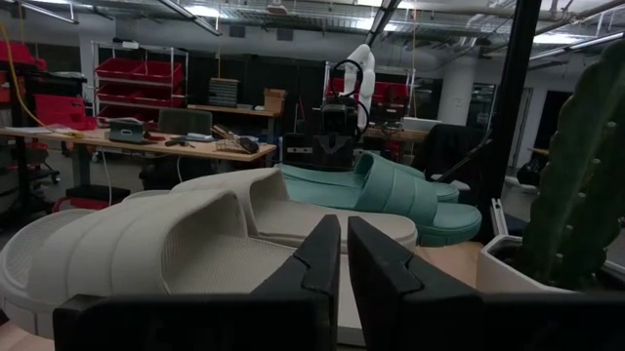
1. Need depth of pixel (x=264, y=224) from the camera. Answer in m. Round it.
0.26 m
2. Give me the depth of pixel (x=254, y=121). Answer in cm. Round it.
481 cm
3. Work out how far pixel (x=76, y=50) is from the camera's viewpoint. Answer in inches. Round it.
181 in
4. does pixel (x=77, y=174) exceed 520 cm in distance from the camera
no
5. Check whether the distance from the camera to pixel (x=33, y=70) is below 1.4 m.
no
